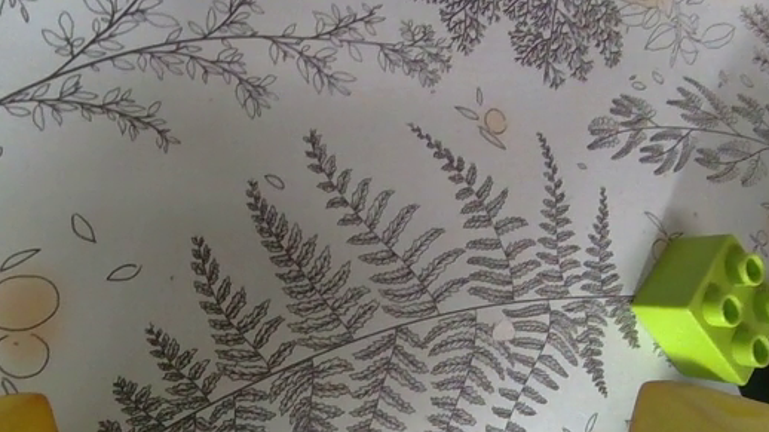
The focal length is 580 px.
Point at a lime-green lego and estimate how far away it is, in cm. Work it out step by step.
Pixel: (707, 305)
Endpoints: (667, 355), (762, 260)
Span in the image = √((762 − 667)² + (355 − 260)²) = 134 px
True span ≈ 3.8 cm
Depth = focal length × true span ÷ span in the image = 580 × 3.8 ÷ 134 = 16.4 cm
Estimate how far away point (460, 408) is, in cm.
14.8
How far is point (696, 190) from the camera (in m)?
0.194
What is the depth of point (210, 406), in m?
0.125
